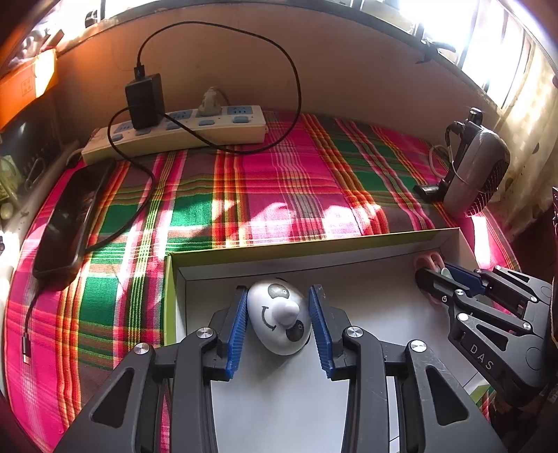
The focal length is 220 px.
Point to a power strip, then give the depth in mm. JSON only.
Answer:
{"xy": [174, 130], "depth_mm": 207}

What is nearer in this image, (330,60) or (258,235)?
(258,235)

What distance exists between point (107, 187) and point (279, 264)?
8.18 inches

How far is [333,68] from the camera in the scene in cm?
26.6

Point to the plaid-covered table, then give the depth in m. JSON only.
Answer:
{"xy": [279, 181], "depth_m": 0.206}

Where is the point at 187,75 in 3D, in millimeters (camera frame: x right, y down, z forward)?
(-143, -253, 244)

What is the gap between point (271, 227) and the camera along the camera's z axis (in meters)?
0.168

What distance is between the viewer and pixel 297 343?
4.07 inches

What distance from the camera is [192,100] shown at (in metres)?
0.280

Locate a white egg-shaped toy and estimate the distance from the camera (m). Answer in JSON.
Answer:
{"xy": [279, 315], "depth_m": 0.101}

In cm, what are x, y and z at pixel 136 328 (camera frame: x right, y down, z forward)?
(-9.3, 6.0, 10.8)

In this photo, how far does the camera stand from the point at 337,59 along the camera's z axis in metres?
0.251

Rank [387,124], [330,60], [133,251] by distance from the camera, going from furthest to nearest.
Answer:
1. [387,124]
2. [330,60]
3. [133,251]

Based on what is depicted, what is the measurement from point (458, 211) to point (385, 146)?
165 mm

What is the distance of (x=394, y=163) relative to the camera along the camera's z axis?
274mm

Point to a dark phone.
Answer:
[70,216]

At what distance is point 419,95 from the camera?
0.296m

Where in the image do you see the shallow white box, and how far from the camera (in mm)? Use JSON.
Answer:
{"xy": [348, 260], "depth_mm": 150}

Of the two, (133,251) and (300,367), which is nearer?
(300,367)

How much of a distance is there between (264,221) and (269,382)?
0.117 metres

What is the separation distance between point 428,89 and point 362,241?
0.419 meters

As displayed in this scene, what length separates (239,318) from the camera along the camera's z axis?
9.1cm
